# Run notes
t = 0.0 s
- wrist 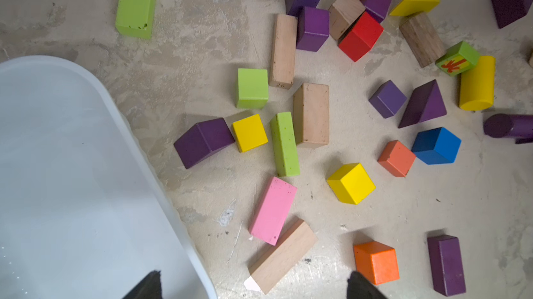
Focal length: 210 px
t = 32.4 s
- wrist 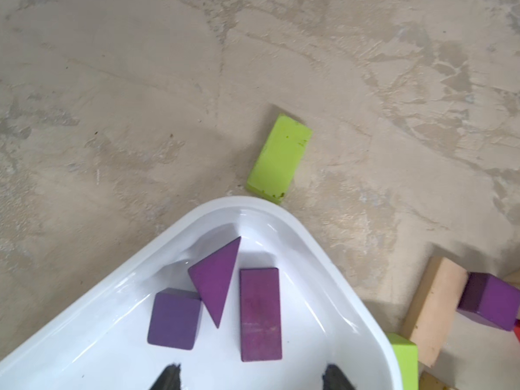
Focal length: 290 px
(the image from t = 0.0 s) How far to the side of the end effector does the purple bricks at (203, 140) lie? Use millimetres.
It comes to 47 millimeters to the left.

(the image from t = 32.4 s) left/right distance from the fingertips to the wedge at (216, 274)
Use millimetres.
Something like 23 millimeters to the left.

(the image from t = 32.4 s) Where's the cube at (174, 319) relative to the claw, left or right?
My answer: left.

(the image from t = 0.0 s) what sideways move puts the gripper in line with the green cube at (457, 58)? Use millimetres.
Close to 248 millimeters to the right.

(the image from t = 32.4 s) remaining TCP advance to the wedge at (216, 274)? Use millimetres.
It's 89 millimeters.

